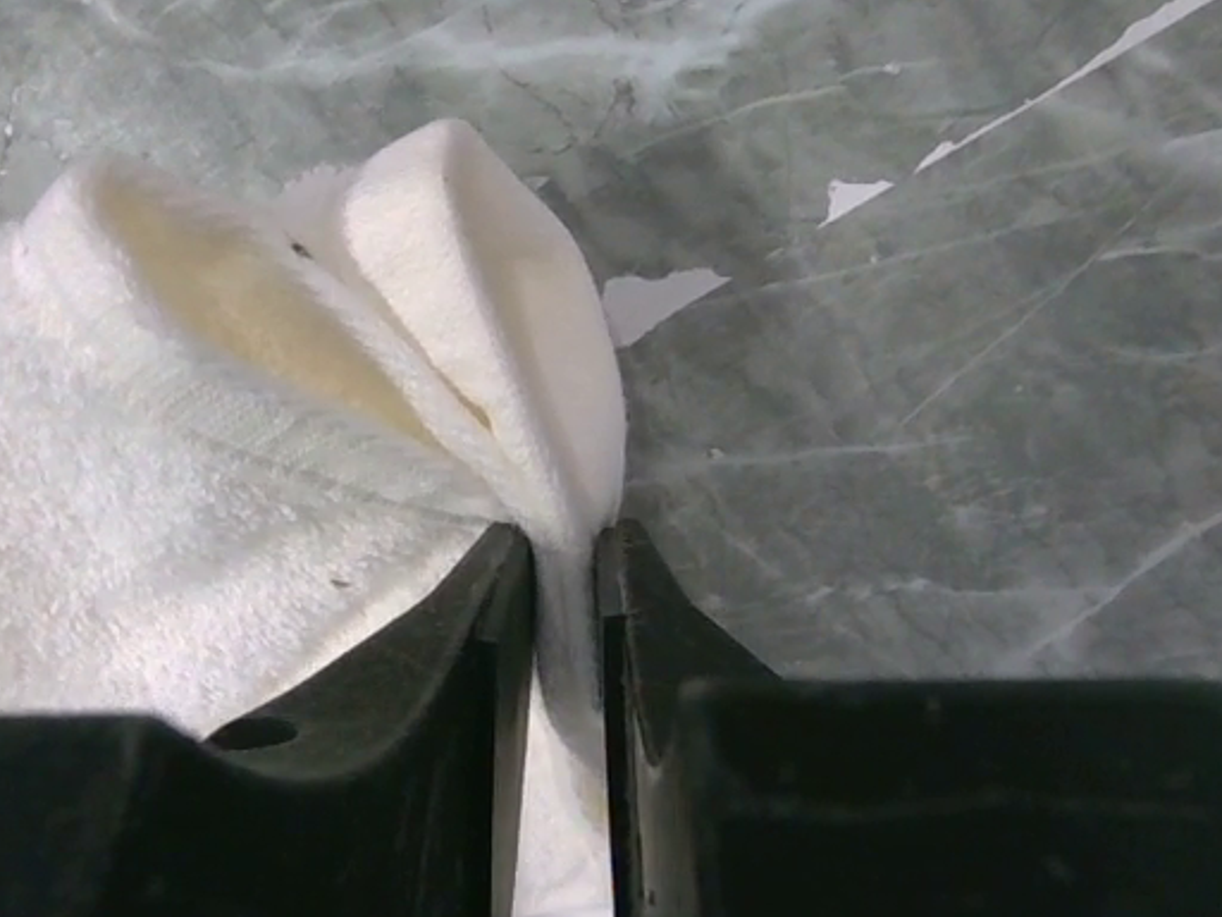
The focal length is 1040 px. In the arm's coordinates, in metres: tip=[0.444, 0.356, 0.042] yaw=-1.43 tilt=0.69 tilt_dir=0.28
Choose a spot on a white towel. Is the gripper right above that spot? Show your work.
White towel: pixel (215, 407)
Where the gripper would land: (598, 485)
Gap right in the image ≈ -0.054 m
Gap up in the image ≈ 0.018 m
Image right, in the arm's axes = (cos(yaw), sin(yaw)) = (cos(-1.43), sin(-1.43)) = (0.140, -0.990)
Image up, in the arm's axes = (-sin(yaw), cos(yaw)) = (0.990, 0.140)
Move = gap right × image right + gap up × image up = -0.054 × (0.140, -0.990) + 0.018 × (0.990, 0.140) = (0.010, 0.056) m
Target = tip + move = (0.444, 0.356) + (0.010, 0.056) = (0.454, 0.412) m
Length of the move = √(0.010² + 0.056²) = 0.057 m
Lined up (within 0.02 m)? 0.057 ≥ 0.02, so no
